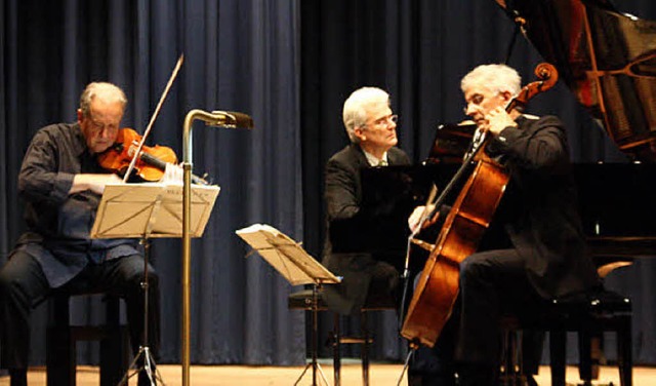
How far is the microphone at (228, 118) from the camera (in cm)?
612.9
